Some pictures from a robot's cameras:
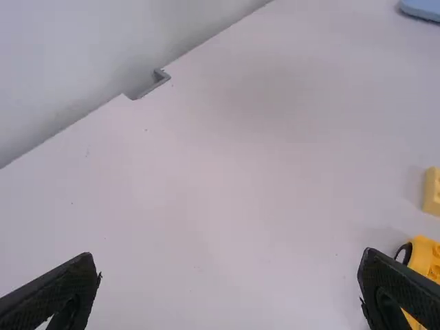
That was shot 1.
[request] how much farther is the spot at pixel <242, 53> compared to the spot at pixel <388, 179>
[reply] 15.1 centimetres
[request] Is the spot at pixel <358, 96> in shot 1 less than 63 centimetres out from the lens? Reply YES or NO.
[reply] YES
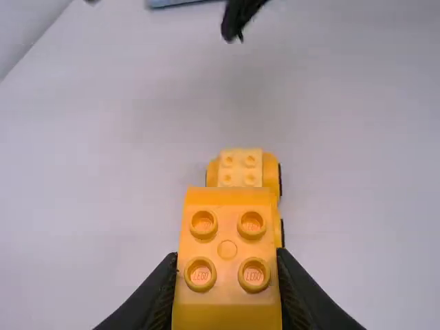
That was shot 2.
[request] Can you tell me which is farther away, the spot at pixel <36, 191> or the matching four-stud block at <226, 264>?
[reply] the spot at pixel <36, 191>
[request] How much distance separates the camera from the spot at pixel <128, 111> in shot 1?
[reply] 35.2 centimetres
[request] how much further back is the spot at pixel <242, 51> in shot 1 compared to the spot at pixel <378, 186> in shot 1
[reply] 15.6 centimetres
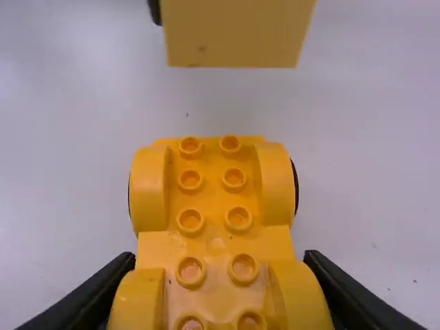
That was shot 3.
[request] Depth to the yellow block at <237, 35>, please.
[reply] 6.1 centimetres
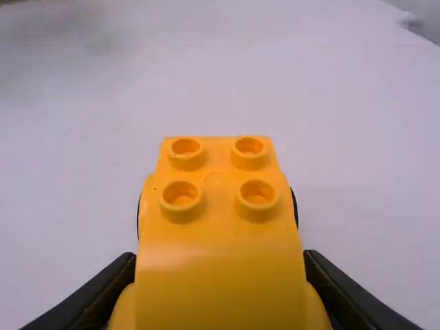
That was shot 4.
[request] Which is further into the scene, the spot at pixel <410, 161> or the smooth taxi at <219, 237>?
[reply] the spot at pixel <410, 161>
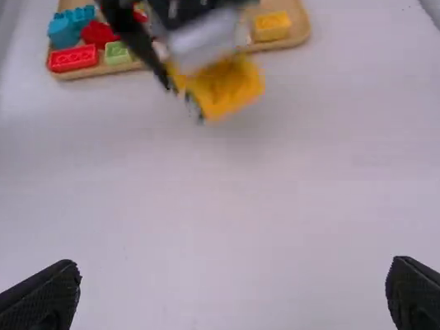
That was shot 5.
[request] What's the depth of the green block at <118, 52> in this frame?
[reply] 44.0 centimetres
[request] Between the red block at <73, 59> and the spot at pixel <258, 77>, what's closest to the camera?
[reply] the spot at pixel <258, 77>
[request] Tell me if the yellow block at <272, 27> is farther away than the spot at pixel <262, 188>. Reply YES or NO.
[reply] YES
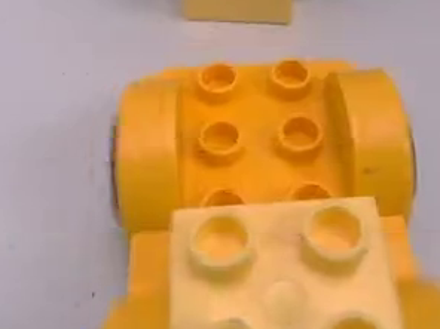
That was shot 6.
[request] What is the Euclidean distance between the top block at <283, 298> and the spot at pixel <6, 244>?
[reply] 7.6 centimetres
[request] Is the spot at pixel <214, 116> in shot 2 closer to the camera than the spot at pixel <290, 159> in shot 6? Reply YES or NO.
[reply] NO
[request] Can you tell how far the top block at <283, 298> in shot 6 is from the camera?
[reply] 8.4 centimetres
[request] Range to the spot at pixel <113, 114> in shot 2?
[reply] 32.3 centimetres
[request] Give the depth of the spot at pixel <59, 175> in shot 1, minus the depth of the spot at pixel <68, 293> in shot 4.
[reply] 15.8 centimetres
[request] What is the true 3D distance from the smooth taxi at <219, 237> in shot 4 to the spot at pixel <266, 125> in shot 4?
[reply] 15.8 centimetres
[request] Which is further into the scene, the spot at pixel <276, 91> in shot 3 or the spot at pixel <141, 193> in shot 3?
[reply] the spot at pixel <276, 91> in shot 3
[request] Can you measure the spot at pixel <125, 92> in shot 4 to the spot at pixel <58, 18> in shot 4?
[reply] 18.8 centimetres
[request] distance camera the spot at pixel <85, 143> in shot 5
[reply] 39.6 centimetres
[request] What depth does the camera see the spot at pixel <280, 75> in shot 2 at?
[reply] 31.0 centimetres
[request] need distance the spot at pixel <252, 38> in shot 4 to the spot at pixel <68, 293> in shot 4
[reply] 26.9 centimetres
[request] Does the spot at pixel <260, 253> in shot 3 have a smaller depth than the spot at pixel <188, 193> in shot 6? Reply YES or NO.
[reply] YES
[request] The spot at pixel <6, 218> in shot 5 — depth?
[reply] 35.8 centimetres
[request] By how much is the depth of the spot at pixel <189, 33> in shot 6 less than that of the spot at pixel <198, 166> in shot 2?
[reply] 8.6 centimetres
